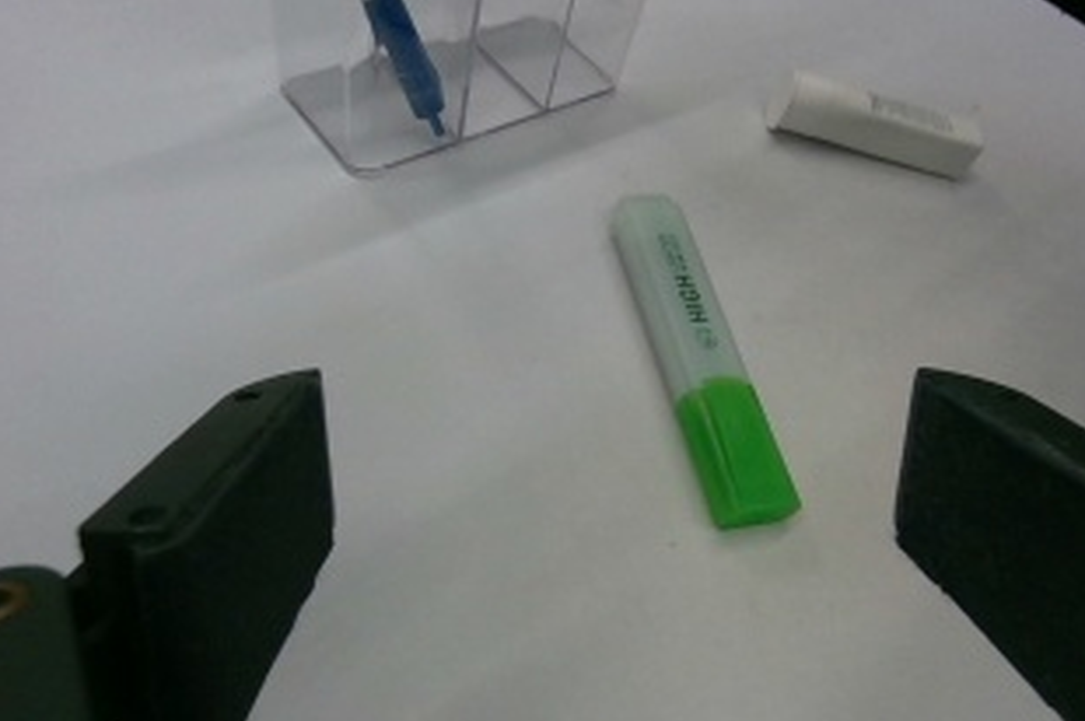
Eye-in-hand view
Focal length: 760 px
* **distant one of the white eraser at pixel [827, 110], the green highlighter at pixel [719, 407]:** the white eraser
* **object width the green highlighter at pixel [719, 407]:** 25 millimeters
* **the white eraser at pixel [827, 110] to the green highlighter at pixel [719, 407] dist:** 162 millimeters
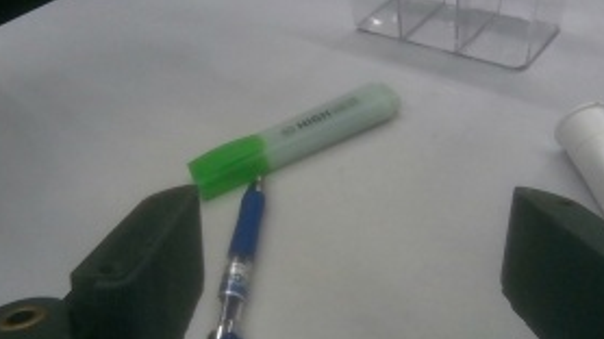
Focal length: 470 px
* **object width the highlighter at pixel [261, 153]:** 20 millimeters
